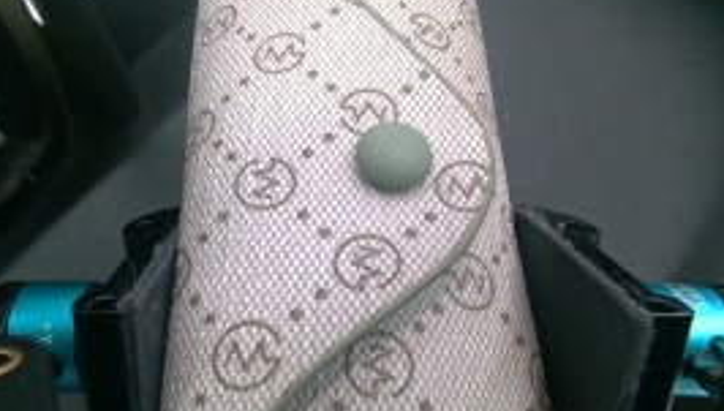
How distant is the grey snap at pixel (396, 156) from the point at (646, 194) in inches? Roughly is fine.
4
What's the straight distance from the point at (349, 327) over to the point at (717, 240) in inches? Roughly is fine.
4
Along the viewing direction, how far away is the grey snap at pixel (396, 156) in inches? Roughly is fine.
3
